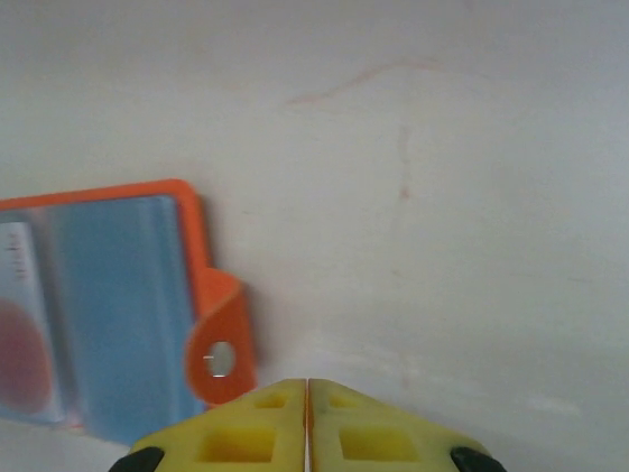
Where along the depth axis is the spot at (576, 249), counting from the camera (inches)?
4.3 inches.

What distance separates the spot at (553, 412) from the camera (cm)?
11.8 centimetres.

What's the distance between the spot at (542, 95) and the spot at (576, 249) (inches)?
1.5 inches.

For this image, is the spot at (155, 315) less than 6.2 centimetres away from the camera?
No.

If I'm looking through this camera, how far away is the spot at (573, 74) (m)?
0.105 metres.

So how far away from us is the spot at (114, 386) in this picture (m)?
0.164 metres.

